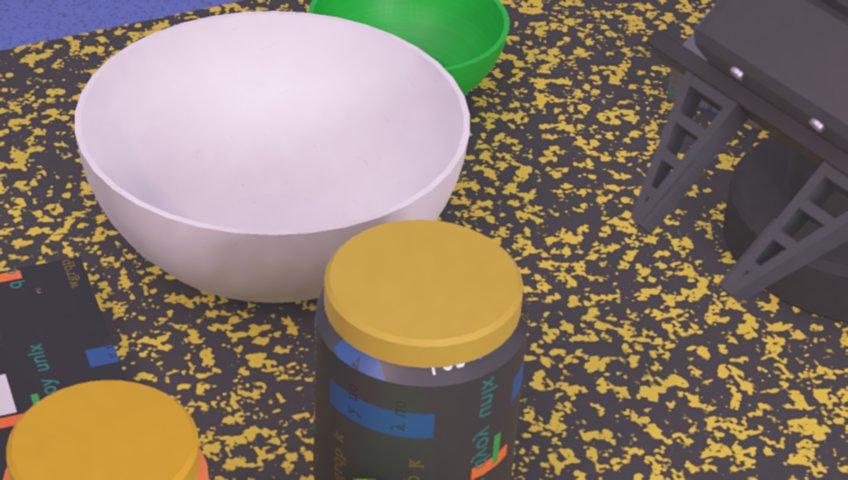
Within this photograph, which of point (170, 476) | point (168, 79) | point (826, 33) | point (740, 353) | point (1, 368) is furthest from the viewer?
point (168, 79)

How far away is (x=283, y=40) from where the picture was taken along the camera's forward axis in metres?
0.998

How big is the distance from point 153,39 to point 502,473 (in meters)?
0.314

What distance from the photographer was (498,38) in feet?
3.510

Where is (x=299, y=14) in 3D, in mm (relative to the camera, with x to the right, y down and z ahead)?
(-66, -120, 991)

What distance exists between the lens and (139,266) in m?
0.948

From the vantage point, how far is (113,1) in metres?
2.841

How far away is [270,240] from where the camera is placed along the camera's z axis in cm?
84.4

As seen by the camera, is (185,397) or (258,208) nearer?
(185,397)

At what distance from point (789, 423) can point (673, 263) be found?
125 millimetres

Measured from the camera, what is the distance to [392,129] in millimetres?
989

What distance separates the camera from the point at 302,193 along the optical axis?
3.266ft

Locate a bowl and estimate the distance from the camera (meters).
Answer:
(267,146), 1.006 meters

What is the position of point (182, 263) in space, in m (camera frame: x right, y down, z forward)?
(-0.112, 0.011, 0.869)

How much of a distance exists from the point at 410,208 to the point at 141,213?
0.124 metres

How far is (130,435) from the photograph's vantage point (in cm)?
68.6

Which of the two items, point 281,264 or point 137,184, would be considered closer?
point 281,264

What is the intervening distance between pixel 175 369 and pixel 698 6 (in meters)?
0.460
